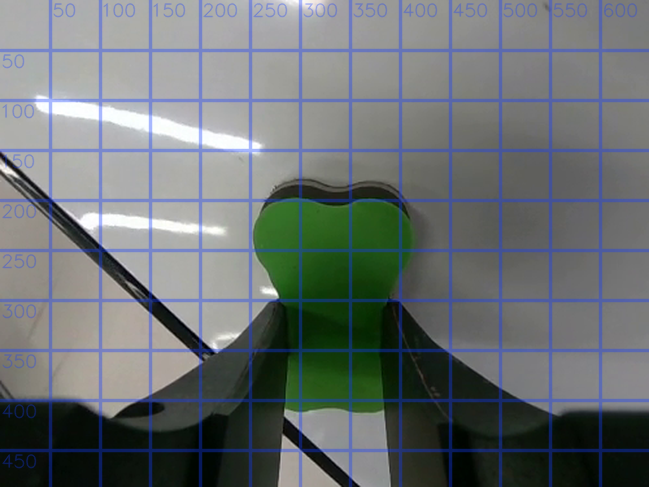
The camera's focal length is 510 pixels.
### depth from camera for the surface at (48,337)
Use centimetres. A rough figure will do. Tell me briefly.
About 36 centimetres from the camera.

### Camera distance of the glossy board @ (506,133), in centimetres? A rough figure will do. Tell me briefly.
Roughly 13 centimetres from the viewpoint.

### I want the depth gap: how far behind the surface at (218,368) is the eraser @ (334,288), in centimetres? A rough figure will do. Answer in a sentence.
The eraser @ (334,288) sits 5 centimetres further back.

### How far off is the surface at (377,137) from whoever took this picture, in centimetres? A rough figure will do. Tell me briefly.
Maybe 14 centimetres.

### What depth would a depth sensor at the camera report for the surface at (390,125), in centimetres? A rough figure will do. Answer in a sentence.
It's roughly 14 centimetres from the lens.

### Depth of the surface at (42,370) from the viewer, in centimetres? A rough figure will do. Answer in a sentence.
The depth is 36 centimetres.

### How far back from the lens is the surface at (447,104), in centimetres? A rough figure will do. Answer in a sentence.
Its depth is about 13 centimetres.

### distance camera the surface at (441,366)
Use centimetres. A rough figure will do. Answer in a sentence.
The camera is 9 centimetres from the surface at (441,366).

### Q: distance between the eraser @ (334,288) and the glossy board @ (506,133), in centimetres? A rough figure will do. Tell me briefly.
6 centimetres or so.

